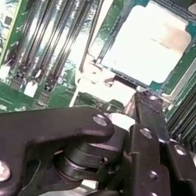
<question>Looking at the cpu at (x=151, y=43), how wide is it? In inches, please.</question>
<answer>1.7in</answer>
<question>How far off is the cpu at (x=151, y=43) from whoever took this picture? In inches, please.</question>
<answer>7.7in</answer>
